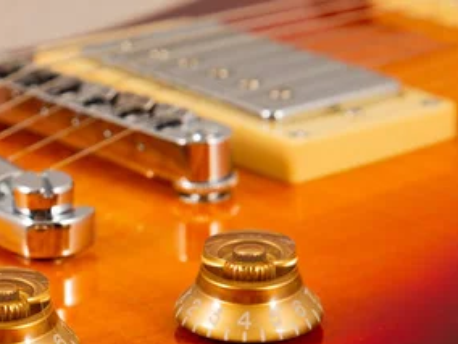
Estimate the distance between the camera and the chrome pickup cover @ (244, 70). [cm] Answer: 50.4
Depth estimate for the point at (123, 309), please. [cm] Answer: 41.4
How far back from the lens is the point at (233, 88)? [cm] Answer: 49.3
closer to camera: the point at (405, 144) or the point at (199, 2)? Answer: point at (405, 144)
